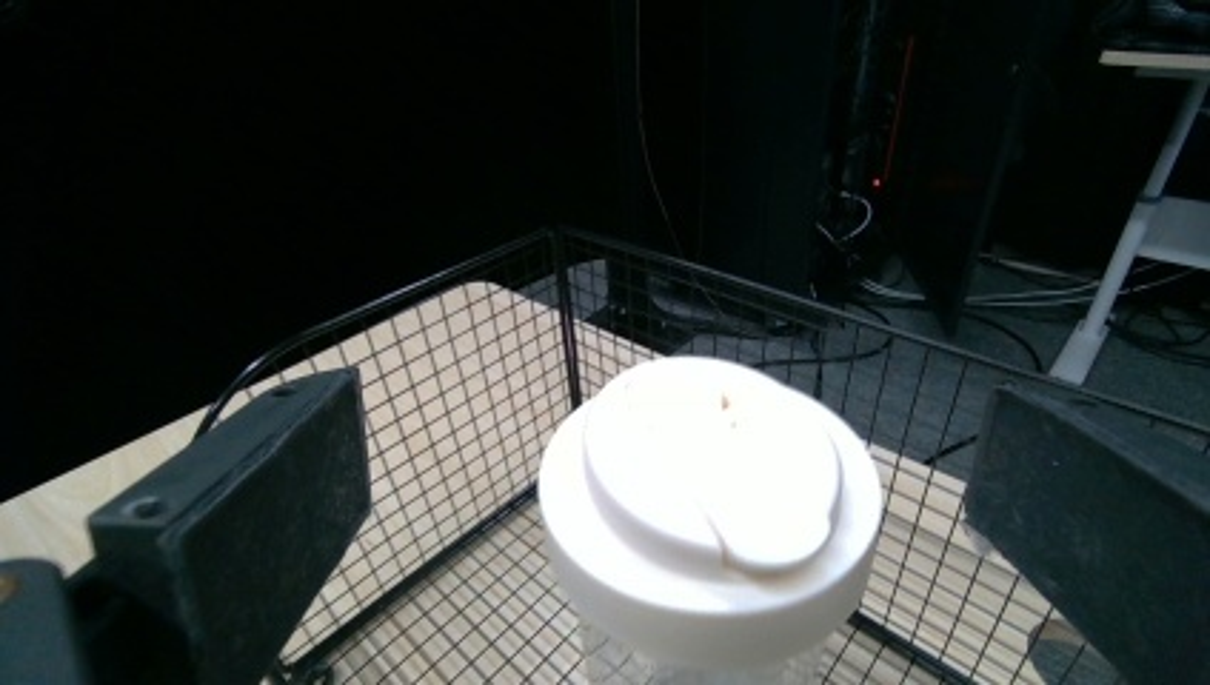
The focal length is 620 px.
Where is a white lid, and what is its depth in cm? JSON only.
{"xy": [712, 492], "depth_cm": 13.8}
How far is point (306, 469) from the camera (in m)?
0.074
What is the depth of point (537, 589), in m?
0.335
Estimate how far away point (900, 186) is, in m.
1.798
